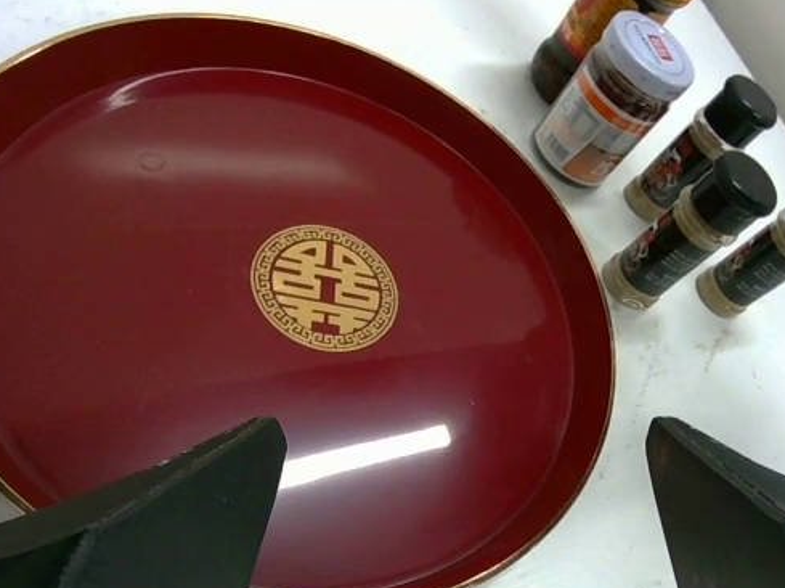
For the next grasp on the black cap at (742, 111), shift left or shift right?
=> Right
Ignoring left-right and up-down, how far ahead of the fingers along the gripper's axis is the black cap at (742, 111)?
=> 27.2 centimeters
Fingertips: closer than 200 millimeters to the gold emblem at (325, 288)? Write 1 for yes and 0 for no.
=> 1
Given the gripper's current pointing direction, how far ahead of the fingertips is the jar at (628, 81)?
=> 27.3 centimeters
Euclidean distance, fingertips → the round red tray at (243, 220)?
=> 19.7 centimeters
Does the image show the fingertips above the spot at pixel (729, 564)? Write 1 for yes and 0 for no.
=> 1
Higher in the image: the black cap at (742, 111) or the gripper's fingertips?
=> The black cap at (742, 111)
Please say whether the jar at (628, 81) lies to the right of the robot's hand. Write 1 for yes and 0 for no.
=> 1
